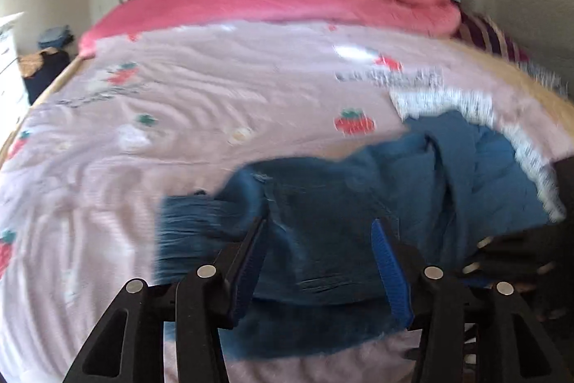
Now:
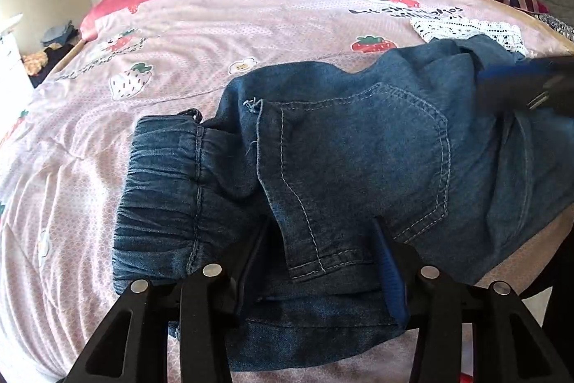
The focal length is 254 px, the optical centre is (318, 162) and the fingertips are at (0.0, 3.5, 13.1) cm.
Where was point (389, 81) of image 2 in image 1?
[362, 177]
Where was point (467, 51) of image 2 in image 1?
[432, 142]
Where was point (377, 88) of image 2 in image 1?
[353, 182]
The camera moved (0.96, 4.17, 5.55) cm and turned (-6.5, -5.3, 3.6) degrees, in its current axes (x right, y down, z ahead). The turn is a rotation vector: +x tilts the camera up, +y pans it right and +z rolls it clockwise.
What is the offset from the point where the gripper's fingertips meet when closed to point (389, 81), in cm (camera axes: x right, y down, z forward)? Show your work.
In image 1: (362, 177)
Lens distortion: too large to triangulate
Depth by eye ~ 15.1 cm
Right of the camera ~ 4.5 cm
Down from the camera ~ -5.2 cm
From the fingertips = (right, down, depth) - fingertips = (4.5, -5.2, 15.1) - (0.0, 3.5, 13.1) = (4.5, -8.7, 2.0) cm
Between the fingers? no
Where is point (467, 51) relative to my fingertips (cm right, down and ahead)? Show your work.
In image 1: (432, 142)
Lens distortion: too large to triangulate
Depth by eye ~ 17.7 cm
Right of the camera ~ 13.0 cm
Down from the camera ~ -9.6 cm
From the fingertips = (right, down, depth) - fingertips = (13.0, -9.6, 17.7) - (0.0, 3.5, 13.1) = (13.0, -13.1, 4.6) cm
Between the fingers? no
